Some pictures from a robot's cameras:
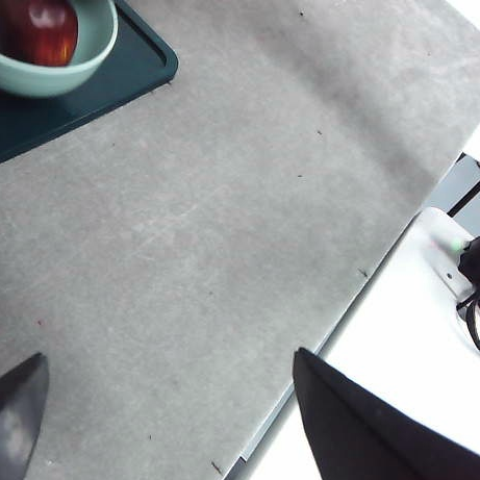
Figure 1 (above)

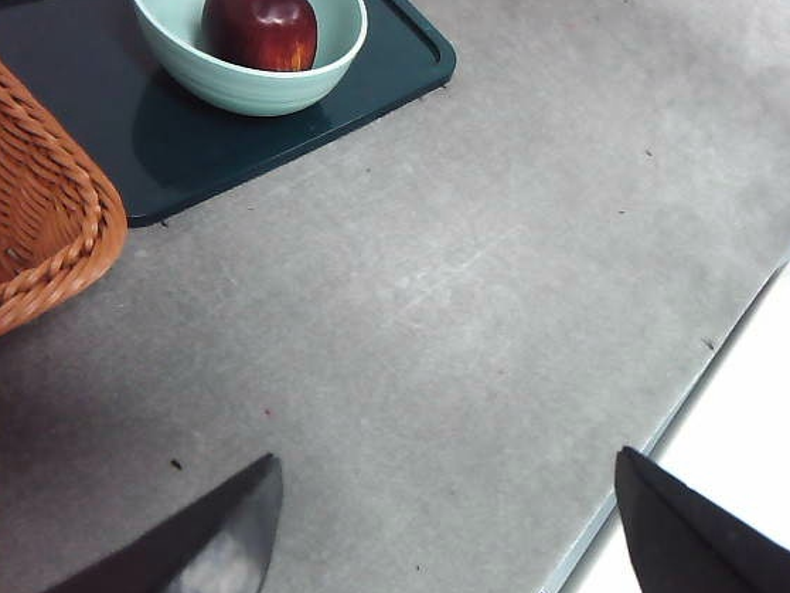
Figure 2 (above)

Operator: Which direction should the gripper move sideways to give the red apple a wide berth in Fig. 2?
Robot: right
